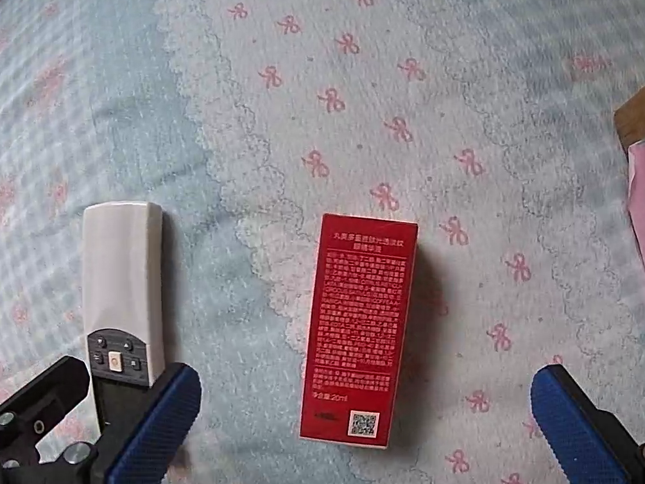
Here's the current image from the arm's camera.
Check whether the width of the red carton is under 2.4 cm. no
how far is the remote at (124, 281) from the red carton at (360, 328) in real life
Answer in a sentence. It's about 13.9 cm.
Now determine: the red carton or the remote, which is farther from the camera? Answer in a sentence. That would be the remote.
